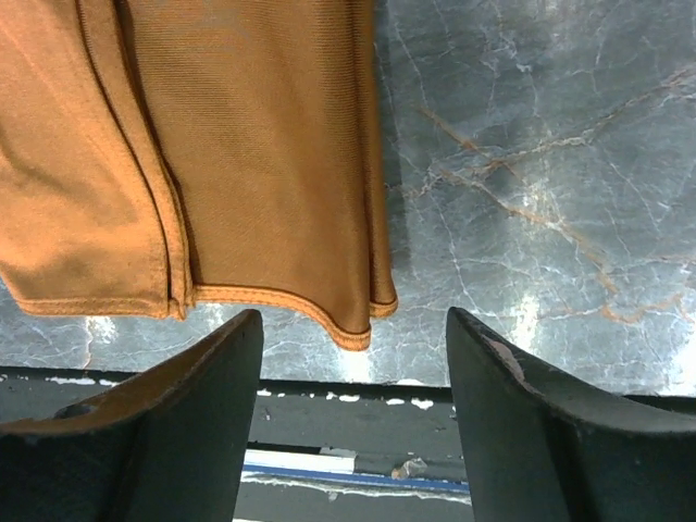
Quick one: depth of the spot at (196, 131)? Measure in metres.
Approximately 0.151m.
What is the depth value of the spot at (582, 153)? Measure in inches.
The depth is 5.4in.
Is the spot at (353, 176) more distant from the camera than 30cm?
no
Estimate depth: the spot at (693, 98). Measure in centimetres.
That's 12.3cm.
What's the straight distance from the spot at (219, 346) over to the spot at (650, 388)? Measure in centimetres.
Looks like 16.7cm.
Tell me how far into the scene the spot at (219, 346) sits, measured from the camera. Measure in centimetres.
Looks like 11.1cm.
